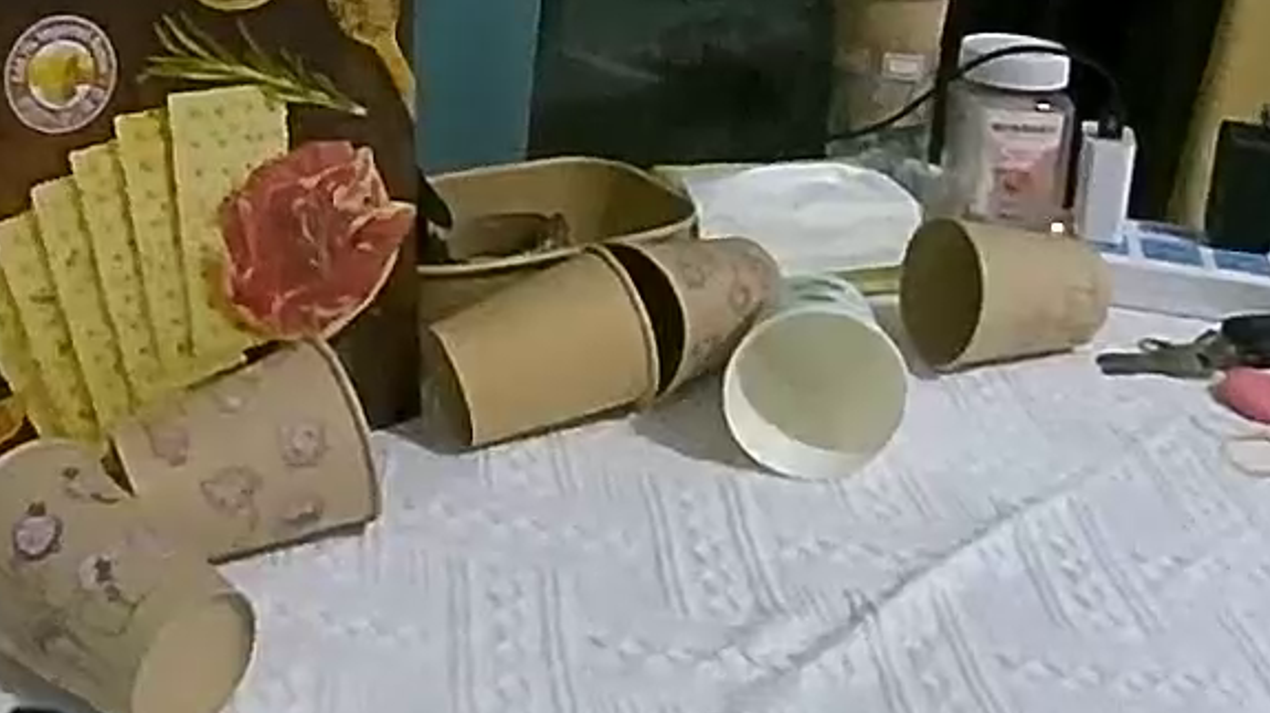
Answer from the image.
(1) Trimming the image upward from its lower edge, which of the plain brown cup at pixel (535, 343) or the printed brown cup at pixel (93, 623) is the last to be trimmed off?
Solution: The plain brown cup
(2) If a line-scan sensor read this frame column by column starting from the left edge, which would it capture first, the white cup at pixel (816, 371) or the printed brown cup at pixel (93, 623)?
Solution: The printed brown cup
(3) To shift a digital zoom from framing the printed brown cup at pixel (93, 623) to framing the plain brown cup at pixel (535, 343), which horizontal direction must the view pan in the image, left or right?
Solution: Right
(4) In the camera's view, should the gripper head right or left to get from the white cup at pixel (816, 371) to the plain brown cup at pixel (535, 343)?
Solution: Left
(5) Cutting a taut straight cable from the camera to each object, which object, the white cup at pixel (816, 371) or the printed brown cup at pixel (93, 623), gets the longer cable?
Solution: The white cup
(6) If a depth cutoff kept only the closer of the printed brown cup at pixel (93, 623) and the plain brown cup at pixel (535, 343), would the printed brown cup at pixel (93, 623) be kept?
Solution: Yes
